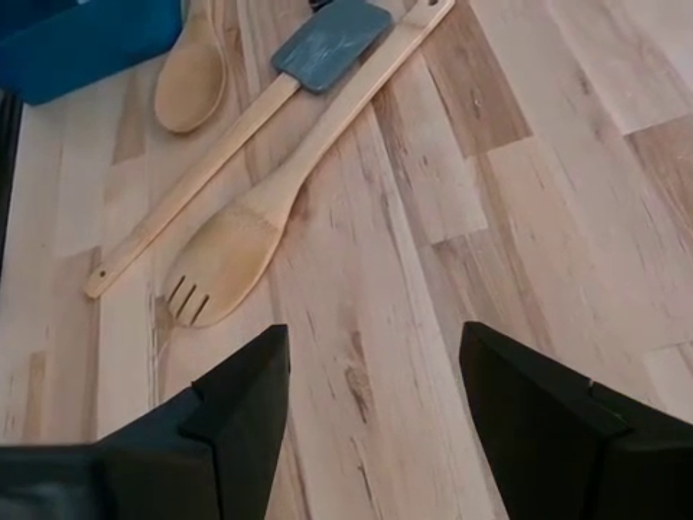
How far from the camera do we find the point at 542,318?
9.66 inches

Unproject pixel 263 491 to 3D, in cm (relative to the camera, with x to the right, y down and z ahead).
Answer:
(-1.5, 4.1, 8.3)

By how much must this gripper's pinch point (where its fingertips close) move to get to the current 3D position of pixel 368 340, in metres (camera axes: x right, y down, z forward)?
(0.004, 0.027, 0.157)

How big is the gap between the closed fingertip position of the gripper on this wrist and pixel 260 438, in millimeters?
41

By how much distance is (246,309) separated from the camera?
0.294 meters

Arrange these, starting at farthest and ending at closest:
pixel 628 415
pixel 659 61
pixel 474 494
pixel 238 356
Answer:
1. pixel 659 61
2. pixel 474 494
3. pixel 238 356
4. pixel 628 415

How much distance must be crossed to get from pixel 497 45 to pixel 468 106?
53 mm

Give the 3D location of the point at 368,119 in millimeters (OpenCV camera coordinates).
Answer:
(16, -98, 325)

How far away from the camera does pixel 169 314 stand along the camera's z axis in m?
0.309

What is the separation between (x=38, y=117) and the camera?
429 mm

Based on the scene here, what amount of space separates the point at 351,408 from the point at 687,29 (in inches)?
11.92

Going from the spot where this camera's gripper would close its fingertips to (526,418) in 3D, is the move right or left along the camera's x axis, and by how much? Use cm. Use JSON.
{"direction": "right", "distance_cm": 2.0}

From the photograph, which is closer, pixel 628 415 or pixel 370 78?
pixel 628 415

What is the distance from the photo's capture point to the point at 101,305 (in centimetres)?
32.6

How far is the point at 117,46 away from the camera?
0.397 m

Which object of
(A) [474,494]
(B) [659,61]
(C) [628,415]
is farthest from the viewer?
(B) [659,61]

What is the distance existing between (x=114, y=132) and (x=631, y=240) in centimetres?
38.8

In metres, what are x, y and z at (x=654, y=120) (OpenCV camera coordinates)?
(0.177, -0.080, 0.269)

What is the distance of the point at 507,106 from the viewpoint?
0.980ft

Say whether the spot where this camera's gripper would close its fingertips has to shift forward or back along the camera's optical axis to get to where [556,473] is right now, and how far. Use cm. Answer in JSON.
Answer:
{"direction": "back", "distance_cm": 4.0}

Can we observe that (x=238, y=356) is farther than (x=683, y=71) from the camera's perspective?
No

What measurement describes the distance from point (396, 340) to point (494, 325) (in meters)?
0.053

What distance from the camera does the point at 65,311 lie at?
1.094ft

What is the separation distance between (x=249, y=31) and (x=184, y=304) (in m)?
0.242

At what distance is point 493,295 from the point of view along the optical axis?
257 mm

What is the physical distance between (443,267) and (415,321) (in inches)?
1.39

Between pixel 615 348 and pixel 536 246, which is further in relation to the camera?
pixel 536 246
